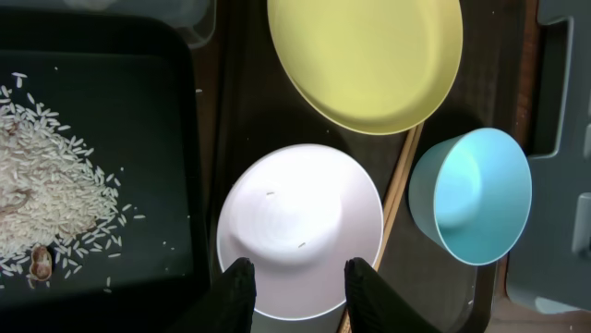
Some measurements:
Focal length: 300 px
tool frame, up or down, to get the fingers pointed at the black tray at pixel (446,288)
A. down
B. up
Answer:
A
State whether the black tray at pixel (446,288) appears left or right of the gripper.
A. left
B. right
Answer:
B
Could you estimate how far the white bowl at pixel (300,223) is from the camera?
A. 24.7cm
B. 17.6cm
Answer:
A
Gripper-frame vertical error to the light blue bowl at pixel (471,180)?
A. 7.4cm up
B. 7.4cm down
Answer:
B
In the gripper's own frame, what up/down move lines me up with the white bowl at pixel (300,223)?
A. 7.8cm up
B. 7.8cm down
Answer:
B
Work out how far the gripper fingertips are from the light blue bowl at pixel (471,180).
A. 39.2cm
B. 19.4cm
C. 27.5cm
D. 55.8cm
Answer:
C
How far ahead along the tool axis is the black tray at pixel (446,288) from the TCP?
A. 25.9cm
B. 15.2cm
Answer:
B
